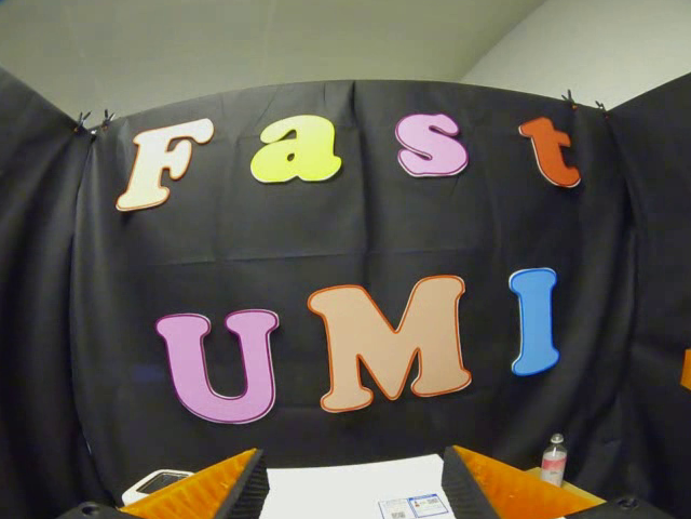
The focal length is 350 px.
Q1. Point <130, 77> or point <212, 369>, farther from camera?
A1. Of point <130, 77> and point <212, 369>, the one with the larger depth is point <130, 77>.

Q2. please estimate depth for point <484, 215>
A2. Point <484, 215> sits 76.5 centimetres from the camera.

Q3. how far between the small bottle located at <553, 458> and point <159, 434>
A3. Measured in 3D, the distance from the small bottle located at <553, 458> to point <159, 434> is 90.5 centimetres.

